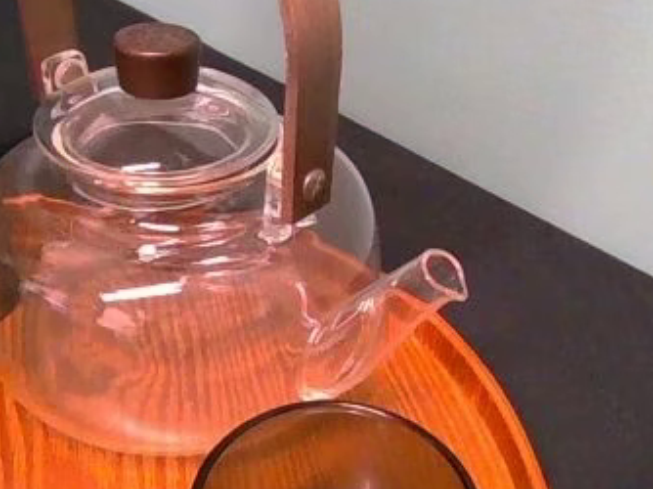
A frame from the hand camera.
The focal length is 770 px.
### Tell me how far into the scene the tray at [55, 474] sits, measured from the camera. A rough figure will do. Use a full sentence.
Measured from the camera, the tray at [55, 474] is 25 centimetres away.

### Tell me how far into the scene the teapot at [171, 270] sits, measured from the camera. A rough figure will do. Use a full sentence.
Measured from the camera, the teapot at [171, 270] is 22 centimetres away.

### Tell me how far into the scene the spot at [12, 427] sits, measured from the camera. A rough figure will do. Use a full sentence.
Measured from the camera, the spot at [12, 427] is 26 centimetres away.

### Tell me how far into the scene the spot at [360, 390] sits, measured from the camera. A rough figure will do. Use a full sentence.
Measured from the camera, the spot at [360, 390] is 29 centimetres away.

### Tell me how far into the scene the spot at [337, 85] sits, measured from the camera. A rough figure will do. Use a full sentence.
Measured from the camera, the spot at [337, 85] is 21 centimetres away.

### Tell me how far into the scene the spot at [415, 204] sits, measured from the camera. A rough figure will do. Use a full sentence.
Measured from the camera, the spot at [415, 204] is 41 centimetres away.

